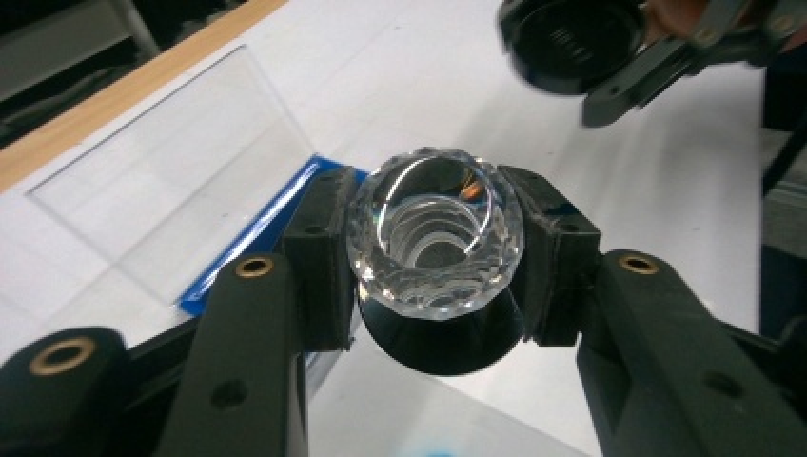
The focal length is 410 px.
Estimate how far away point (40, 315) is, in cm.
24.5
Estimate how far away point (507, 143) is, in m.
0.310
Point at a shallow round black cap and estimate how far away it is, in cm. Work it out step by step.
Location: (575, 40)
Opposite edges: (509, 47), (638, 47)
Size in the image = 638 − 509 = 129 px
True size ≈ 5.1 cm
Distance = focal length × true size / size in the image = 410 × 5.1 / 129 = 16.2 cm
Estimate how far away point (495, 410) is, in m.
0.193
